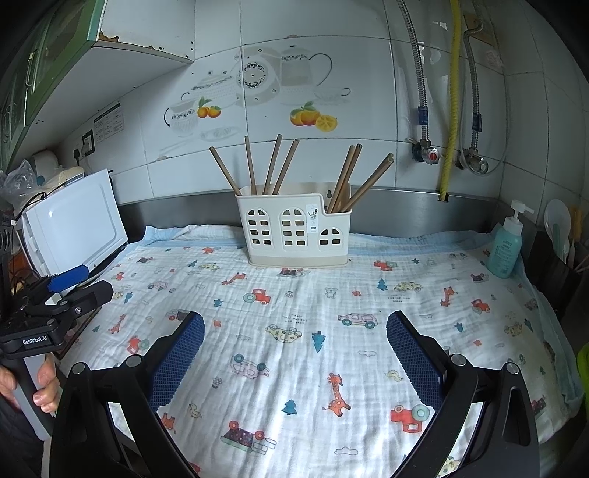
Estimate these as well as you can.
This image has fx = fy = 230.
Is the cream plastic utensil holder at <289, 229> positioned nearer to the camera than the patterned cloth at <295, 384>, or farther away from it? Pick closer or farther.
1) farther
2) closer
1
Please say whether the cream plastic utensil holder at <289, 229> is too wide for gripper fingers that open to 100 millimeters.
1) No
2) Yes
2
